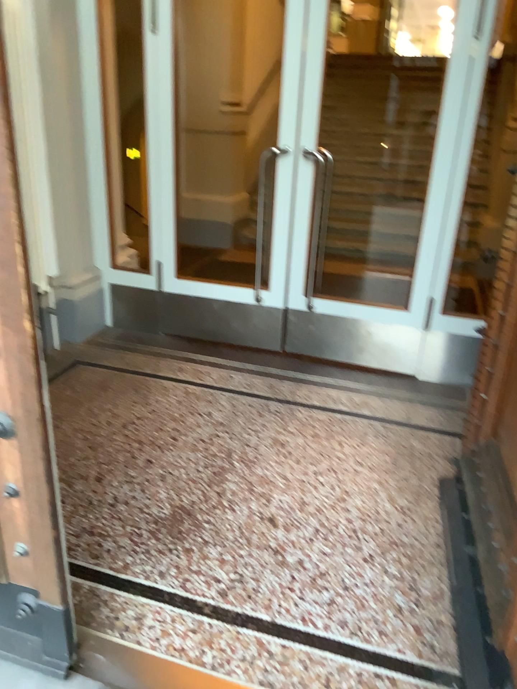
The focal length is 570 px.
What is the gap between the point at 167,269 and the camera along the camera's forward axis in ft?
12.2

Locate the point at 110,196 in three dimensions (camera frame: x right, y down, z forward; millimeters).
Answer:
(-947, -906, 3682)

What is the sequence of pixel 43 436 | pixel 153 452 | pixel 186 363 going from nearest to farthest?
1. pixel 43 436
2. pixel 153 452
3. pixel 186 363

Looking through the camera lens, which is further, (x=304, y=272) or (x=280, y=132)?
(x=304, y=272)

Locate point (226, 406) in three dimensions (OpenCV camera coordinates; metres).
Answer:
(-0.17, 0.37, 3.03)

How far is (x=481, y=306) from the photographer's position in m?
3.16

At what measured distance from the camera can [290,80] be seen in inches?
122

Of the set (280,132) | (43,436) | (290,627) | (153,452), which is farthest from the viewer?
(280,132)

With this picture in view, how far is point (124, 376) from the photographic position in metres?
3.28

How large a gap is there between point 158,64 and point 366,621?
9.77 ft

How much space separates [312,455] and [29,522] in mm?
1486

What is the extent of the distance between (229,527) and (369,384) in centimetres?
144

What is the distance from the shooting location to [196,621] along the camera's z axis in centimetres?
178

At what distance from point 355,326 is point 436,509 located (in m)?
1.39

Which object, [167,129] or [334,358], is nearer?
[167,129]

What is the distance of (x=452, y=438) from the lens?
282 centimetres

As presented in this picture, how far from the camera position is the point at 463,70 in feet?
9.24

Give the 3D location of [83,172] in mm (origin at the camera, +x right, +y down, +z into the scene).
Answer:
(-1081, -1024, 3551)

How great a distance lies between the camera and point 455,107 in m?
2.88

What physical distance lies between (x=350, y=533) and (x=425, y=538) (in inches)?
11.1

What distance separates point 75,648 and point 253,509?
0.85 m

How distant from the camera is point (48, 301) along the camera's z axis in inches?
137

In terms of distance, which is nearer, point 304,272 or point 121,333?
point 304,272
